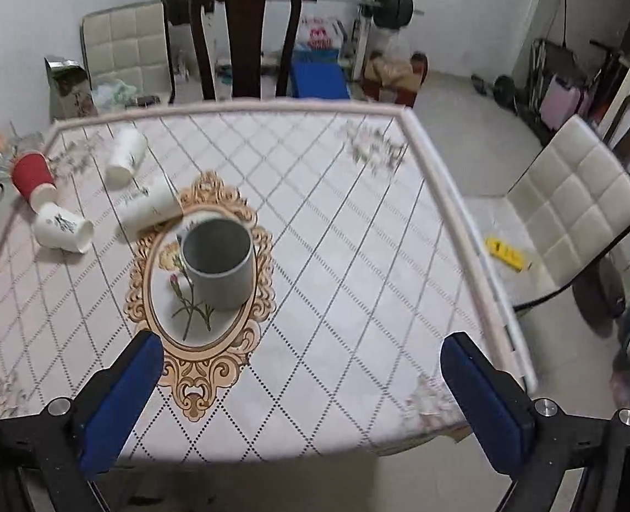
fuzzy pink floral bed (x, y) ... no fuzzy pink floral bed in view
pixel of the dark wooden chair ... (246, 34)
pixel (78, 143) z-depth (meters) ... 0.575
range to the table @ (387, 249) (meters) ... 0.508
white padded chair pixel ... (579, 205)
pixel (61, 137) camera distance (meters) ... 0.584
